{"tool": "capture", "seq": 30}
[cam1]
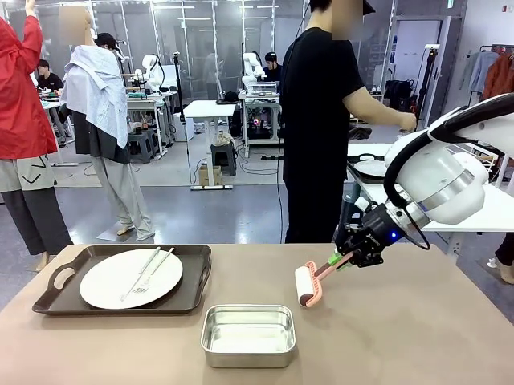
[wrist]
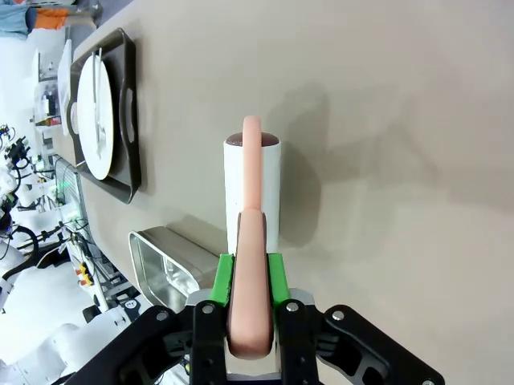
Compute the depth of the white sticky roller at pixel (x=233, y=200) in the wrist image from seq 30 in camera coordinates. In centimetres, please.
~20.7 cm

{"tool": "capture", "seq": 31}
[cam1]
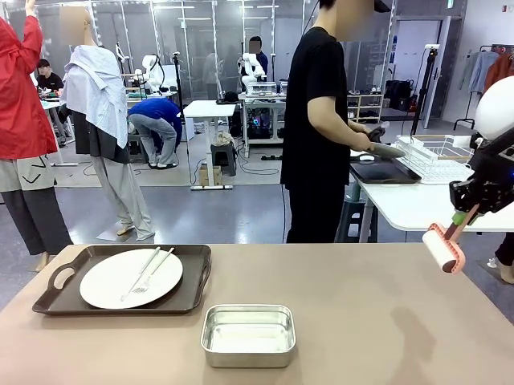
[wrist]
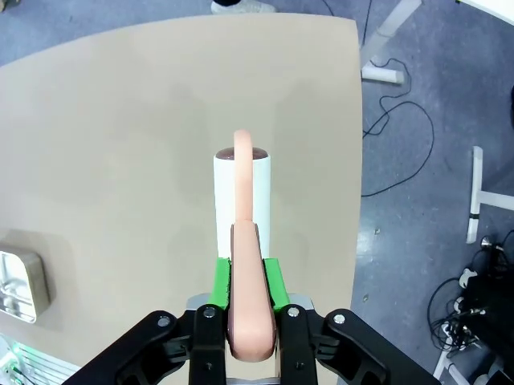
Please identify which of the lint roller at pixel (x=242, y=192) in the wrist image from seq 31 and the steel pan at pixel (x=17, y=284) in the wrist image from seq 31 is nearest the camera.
the lint roller

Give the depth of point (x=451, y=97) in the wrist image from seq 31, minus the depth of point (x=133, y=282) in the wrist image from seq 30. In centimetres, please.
47.2 cm

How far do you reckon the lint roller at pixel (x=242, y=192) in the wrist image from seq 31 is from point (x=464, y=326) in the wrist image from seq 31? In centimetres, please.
~148.3 cm

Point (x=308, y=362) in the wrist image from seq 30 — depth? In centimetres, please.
~8.0 cm

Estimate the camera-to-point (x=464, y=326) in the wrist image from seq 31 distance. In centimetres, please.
~106.3 cm

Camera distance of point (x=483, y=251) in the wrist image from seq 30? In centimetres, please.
~15.3 cm

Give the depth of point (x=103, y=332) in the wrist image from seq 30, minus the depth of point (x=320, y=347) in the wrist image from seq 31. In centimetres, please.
57.0 cm

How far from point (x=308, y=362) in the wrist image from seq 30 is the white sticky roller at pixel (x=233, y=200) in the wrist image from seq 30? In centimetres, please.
~14.0 cm

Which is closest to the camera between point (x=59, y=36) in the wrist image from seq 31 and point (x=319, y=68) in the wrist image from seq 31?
point (x=319, y=68) in the wrist image from seq 31

